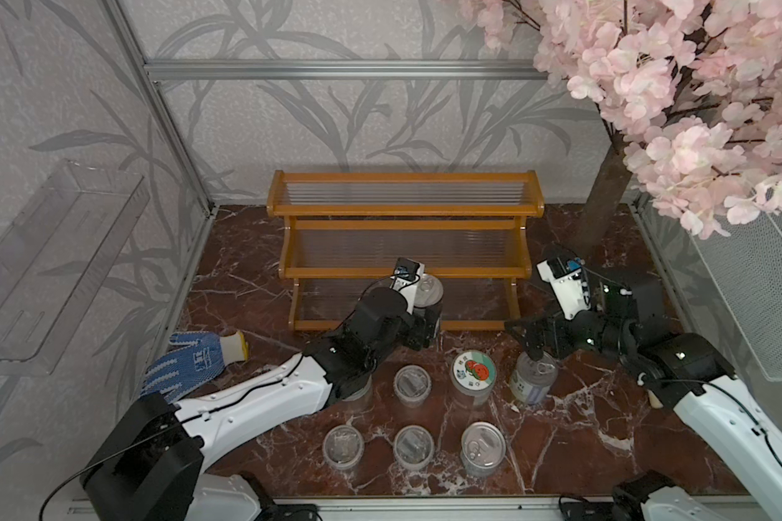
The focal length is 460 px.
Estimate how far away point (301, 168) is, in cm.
119.4
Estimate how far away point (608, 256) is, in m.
1.12
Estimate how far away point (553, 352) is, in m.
0.66
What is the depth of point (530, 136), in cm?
112.4
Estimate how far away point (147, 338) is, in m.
1.01
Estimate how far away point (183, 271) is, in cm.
115.0
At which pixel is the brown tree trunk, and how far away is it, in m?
(596, 221), 0.915 m
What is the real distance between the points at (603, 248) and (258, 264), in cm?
84.8
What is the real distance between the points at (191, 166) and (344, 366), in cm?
79.0
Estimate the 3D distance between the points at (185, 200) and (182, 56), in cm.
38.2
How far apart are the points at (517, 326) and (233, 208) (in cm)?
86.6
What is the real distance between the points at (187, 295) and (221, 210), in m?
0.27
